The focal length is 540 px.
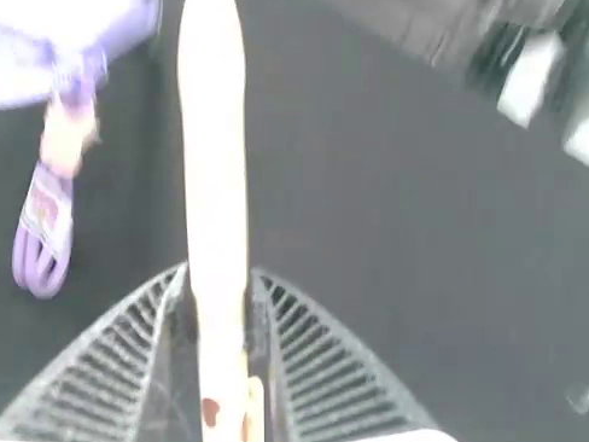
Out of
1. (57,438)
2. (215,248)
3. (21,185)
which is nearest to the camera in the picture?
(57,438)

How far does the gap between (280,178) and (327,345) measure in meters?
0.25

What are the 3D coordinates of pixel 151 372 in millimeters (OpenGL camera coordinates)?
(-26, -27, -98)

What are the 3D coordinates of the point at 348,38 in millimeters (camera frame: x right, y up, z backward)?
(38, 131, -390)

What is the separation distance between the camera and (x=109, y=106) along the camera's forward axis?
32.7cm

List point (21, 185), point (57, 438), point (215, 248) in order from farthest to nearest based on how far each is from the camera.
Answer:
point (21, 185) → point (215, 248) → point (57, 438)

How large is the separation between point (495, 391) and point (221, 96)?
0.29m

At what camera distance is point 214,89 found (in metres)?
0.11

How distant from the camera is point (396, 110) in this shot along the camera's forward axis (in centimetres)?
38.4

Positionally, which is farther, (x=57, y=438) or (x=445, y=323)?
(x=445, y=323)

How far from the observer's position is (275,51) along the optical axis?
0.37 meters

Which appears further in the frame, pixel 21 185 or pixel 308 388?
pixel 21 185

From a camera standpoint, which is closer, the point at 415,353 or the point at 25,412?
the point at 25,412

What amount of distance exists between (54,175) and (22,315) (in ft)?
0.26

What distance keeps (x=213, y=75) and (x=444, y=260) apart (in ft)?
0.92

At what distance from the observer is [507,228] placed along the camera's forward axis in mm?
380

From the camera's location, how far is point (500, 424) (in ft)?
1.09

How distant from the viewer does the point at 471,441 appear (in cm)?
32.5

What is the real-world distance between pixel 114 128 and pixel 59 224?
0.267ft

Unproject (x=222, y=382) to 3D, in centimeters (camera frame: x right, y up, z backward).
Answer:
(-1.7, -3.9, -13.3)

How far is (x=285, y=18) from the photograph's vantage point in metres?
0.38

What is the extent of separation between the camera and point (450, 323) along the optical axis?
1.136 ft

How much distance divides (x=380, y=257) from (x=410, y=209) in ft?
0.14
